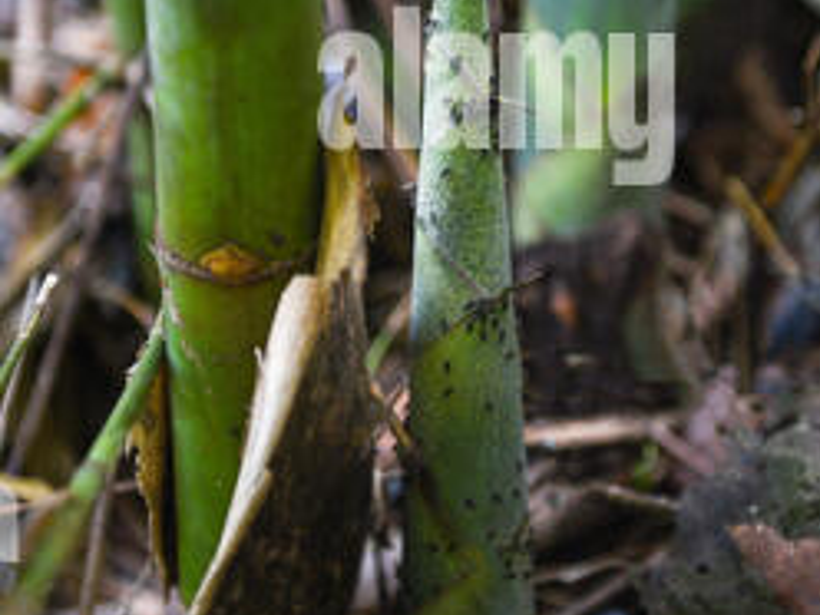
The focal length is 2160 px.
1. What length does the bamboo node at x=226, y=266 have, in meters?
0.037 m
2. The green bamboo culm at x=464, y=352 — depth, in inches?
22.4 in
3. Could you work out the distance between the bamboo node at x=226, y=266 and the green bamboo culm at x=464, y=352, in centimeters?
7.0 cm
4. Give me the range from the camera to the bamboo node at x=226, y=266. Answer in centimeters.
54.1 cm
